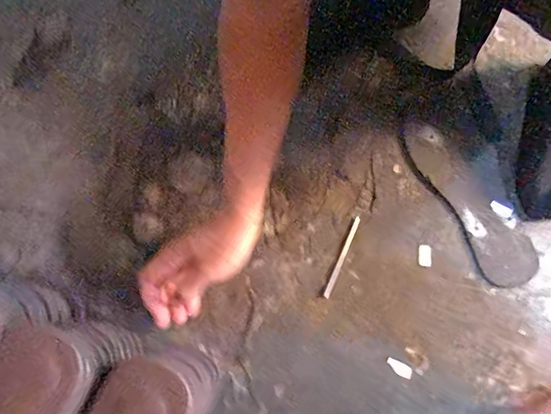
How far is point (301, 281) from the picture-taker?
53.8cm

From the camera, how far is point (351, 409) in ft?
1.61

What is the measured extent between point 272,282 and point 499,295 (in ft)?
0.87

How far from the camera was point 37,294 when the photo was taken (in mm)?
520

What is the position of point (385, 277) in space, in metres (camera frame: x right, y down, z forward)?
(0.130, 0.084, 0.536)

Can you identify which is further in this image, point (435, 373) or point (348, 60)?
point (348, 60)

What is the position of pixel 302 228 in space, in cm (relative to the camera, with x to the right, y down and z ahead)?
(3.3, 2.6, 55.7)

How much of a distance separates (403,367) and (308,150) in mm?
279

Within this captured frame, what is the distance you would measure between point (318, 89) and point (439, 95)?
158 mm

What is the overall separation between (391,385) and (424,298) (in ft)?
0.35

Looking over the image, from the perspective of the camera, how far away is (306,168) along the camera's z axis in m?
0.57

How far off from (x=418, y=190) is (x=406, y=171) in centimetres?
2.8

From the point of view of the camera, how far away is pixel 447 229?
1.813 feet

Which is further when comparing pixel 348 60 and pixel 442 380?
pixel 348 60

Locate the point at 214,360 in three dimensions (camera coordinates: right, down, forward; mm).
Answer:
(-69, 173, 511)

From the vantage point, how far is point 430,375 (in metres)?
0.50

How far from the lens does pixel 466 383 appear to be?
1.637ft

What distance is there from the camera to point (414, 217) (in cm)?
56.1

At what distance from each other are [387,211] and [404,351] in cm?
16.7

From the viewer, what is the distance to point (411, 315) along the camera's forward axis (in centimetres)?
52.2
